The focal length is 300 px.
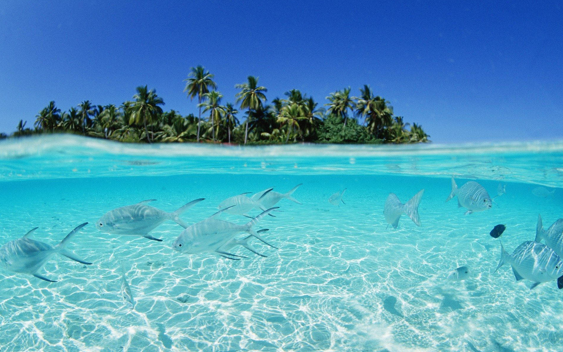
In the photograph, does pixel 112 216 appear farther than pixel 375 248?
No

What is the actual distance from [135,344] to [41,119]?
3135 inches

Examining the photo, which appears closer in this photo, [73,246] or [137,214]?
[137,214]

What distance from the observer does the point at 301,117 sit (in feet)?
152

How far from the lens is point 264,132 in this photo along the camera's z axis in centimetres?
5068

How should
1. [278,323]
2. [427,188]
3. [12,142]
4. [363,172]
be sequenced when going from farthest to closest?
[427,188], [363,172], [12,142], [278,323]

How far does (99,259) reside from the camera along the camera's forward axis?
9.01m

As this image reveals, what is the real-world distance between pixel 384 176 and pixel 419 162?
16.1 m

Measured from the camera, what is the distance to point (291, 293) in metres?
7.00

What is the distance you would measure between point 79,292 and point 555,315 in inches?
414

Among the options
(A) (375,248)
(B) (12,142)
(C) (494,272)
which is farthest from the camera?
(B) (12,142)

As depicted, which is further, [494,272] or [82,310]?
[494,272]

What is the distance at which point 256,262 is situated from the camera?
8823 millimetres

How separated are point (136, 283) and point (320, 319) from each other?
4624 mm

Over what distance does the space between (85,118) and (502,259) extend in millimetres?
76003

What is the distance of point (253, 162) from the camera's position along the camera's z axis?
24.0 m

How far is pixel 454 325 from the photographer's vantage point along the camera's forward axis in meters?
5.89

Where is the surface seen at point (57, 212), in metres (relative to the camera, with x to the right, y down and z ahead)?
(-12.92, 2.10, 17.25)

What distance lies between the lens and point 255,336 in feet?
18.2

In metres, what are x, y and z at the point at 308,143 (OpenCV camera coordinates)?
(1.62, -1.92, 17.61)

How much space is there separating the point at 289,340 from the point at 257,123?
1866 inches

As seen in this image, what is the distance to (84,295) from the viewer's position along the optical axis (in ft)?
22.6

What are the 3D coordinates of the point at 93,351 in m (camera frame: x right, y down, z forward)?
(-3.20, 2.99, 5.11)
